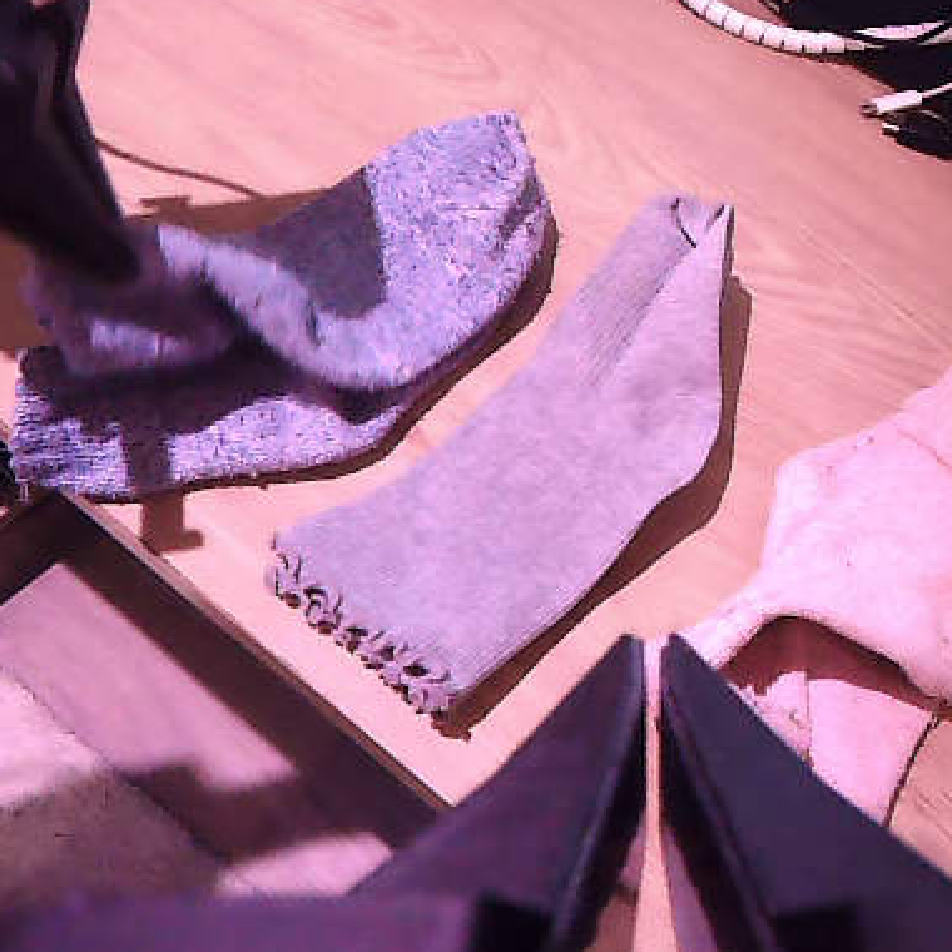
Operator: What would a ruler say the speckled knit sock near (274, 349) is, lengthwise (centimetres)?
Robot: around 21.5 centimetres
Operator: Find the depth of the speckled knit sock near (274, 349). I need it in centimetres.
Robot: around 42.1 centimetres
